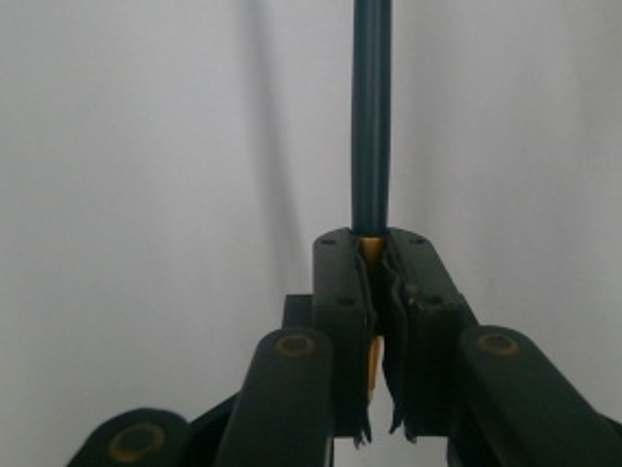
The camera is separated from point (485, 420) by 60 mm.
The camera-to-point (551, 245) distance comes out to 149 mm.
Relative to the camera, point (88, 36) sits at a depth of 150 mm.
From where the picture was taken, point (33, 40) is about 150 mm away.
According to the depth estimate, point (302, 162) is 150 mm from the camera.
